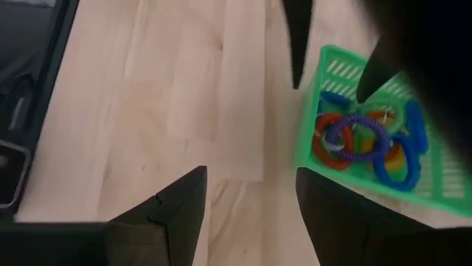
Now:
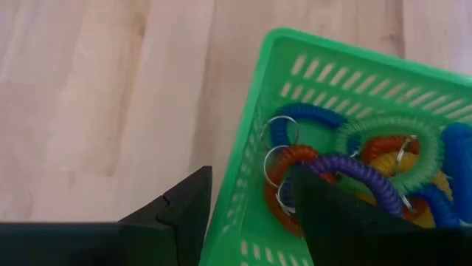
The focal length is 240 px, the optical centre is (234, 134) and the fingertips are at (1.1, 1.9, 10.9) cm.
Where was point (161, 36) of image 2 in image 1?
[234, 51]
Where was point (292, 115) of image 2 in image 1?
[326, 97]
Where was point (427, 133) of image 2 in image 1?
[398, 105]
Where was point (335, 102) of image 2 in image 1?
[346, 89]
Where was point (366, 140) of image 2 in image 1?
[364, 111]
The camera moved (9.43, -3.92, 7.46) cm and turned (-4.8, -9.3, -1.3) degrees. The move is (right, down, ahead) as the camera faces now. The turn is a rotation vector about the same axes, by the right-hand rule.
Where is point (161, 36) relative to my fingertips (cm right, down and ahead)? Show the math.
In image 1: (234, 51)
Lens distortion: small
With the camera's turn undone = (234, 51) rotated by (4.8, 9.3, 1.3) degrees = (276, 27)
Disparity in x = 276 - 161 = 115 px
Pixels from centre = 276 - 234 = 42 px
Depth = (focal length * move right - pixels from centre * move ahead) / disparity = (240 * 9.43 - 42 * 7.46) / 115 = (2263.2 - 313.32) / 115 = 1949.88 / 115 = 17.0 cm
Right of the camera = (x - centre x) * depth / focal length = (161 - 234) * 17.0 / 240 = -5.2 cm
Down from the camera = (y - centre y) * depth / focal length = (36 - 134) * 17.0 / 240 = -6.9 cm
From the fingertips = (right, down, depth) - fingertips = (-5.2, -6.9, 17.0) - (1.1, 1.9, 10.9) = (-6.3, -8.8, 6.1) cm
Is that point where the fingertips would close? no
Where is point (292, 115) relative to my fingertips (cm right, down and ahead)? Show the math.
In image 1: (326, 97)
Lens distortion: small
With the camera's turn undone = (326, 97) rotated by (4.8, 9.3, 1.3) degrees = (377, 75)
Disparity in x = 377 - 292 = 85 px
Pixels from centre = 377 - 234 = 143 px
Depth = (focal length * move right - pixels from centre * move ahead) / disparity = (240 * 9.43 - 143 * 7.46) / 85 = (2263.2 - 1066.78) / 85 = 1196.42 / 85 = 14.1 cm
Right of the camera = (x - centre x) * depth / focal length = (292 - 234) * 14.1 / 240 = 3.4 cm
Down from the camera = (y - centre y) * depth / focal length = (115 - 134) * 14.1 / 240 = -1.1 cm
From the fingertips = (right, down, depth) - fingertips = (3.4, -1.1, 14.1) - (1.1, 1.9, 10.9) = (2.3, -3.0, 3.2) cm
Is that point where the fingertips would close? no
